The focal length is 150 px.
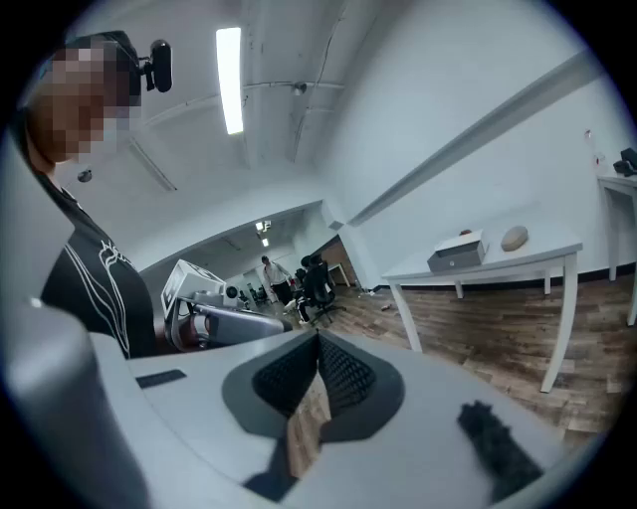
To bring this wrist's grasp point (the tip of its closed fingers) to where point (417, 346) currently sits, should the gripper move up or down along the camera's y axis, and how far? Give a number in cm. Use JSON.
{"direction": "down", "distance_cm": 62.9}

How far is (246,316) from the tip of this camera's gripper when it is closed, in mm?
66

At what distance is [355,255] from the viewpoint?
2620mm

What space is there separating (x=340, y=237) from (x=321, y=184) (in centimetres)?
107.3

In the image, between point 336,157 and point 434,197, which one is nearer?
point 434,197

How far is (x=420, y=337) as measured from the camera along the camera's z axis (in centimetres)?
107.7

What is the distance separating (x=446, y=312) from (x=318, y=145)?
3.076 meters

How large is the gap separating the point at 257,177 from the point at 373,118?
203.8cm

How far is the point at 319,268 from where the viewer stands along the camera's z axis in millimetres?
2248

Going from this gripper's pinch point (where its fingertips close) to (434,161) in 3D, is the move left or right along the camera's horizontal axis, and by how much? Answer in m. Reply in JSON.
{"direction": "right", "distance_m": 1.099}

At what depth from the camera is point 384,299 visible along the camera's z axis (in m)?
2.113

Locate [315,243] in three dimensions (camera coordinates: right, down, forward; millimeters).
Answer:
(-120, -333, 4345)

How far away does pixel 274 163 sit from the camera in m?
2.512

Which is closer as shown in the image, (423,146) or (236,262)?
(423,146)

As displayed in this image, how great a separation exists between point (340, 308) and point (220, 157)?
326.9 cm

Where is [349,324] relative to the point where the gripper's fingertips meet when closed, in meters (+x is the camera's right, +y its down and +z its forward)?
(0.416, 0.883, 1.770)

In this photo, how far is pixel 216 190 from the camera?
2.152m

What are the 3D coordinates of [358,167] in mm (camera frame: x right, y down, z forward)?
(531, -1168, 1816)

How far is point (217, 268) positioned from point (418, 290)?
5.369m

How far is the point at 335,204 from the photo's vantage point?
2610mm

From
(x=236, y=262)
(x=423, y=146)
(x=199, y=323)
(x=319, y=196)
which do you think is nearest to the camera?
(x=199, y=323)

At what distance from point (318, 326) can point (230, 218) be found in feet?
7.316

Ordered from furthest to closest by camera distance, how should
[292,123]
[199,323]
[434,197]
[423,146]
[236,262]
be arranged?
[236,262]
[292,123]
[434,197]
[423,146]
[199,323]

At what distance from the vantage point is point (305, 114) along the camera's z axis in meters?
1.654

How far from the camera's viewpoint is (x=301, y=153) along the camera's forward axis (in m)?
2.451

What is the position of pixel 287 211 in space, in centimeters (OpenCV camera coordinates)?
(-55.1, -74.7, 250.5)
